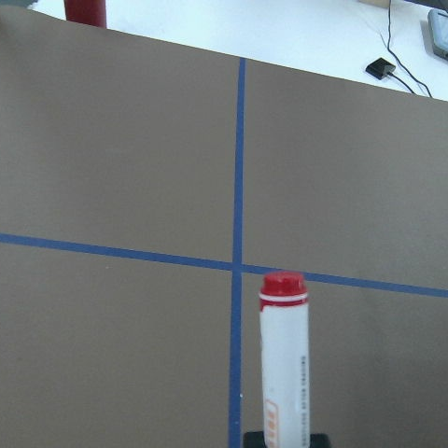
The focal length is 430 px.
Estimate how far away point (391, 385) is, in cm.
41.5
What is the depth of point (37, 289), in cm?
39.9
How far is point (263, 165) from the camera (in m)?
0.57
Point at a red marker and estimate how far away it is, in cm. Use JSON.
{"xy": [284, 373], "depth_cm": 16.2}
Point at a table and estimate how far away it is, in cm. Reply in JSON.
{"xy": [97, 186], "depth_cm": 49.0}
